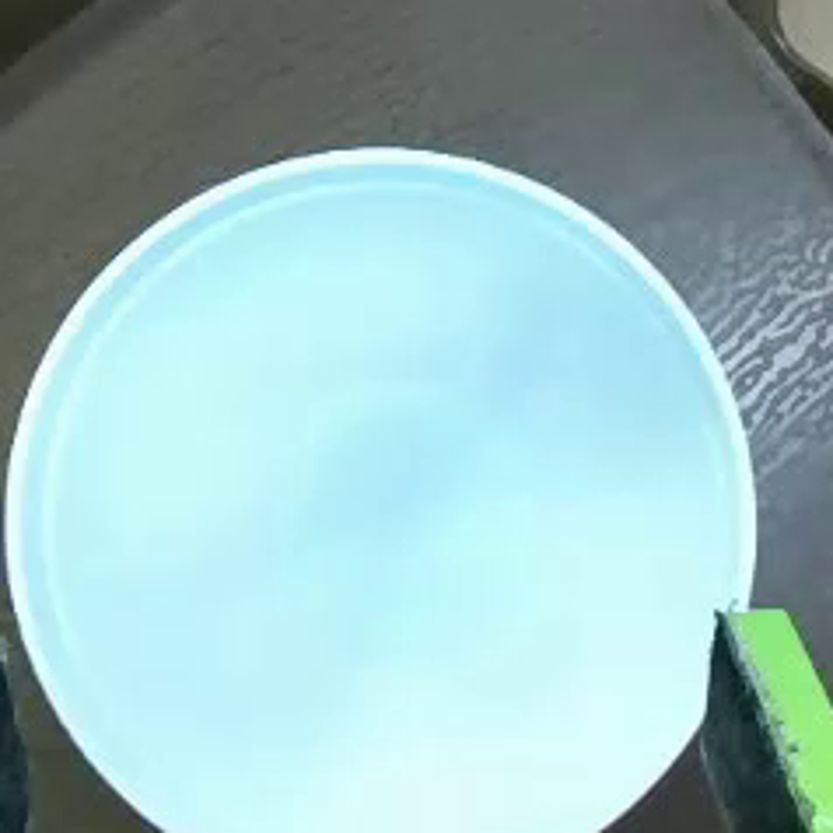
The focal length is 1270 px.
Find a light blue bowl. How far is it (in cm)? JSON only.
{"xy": [386, 495], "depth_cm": 18.6}
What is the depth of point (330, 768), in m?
0.18
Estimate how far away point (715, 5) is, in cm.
24.7
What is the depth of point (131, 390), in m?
0.19
